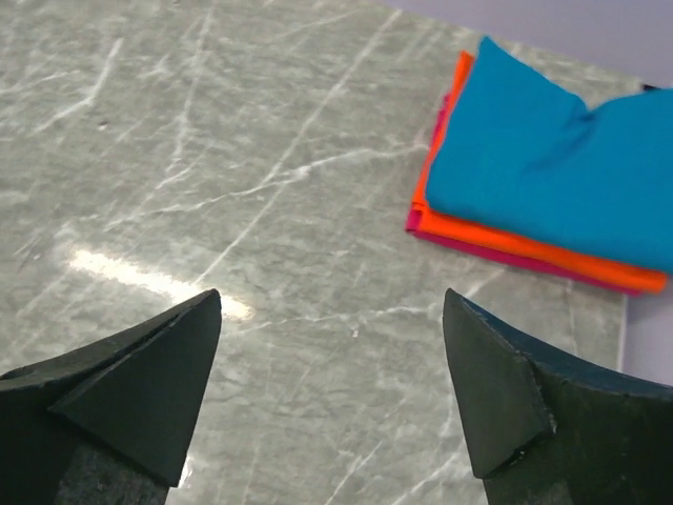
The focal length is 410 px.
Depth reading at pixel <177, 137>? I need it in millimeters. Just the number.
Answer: 464
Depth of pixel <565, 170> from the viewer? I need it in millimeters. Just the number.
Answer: 381
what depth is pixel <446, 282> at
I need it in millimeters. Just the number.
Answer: 427
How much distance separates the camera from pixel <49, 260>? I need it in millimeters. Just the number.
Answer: 412
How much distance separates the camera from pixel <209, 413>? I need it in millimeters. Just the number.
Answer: 374
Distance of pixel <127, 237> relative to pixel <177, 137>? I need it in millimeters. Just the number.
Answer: 126
